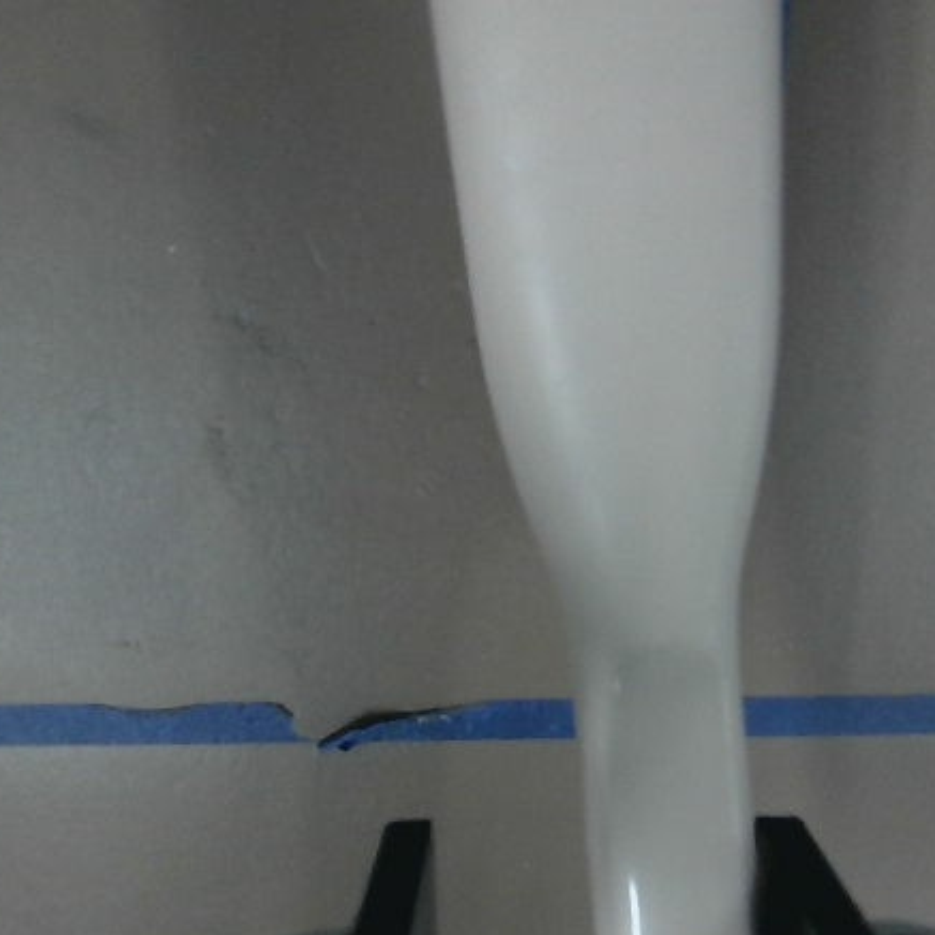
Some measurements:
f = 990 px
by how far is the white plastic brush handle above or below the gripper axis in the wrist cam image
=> up by 4.3in
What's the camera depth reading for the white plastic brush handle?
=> 4.8in
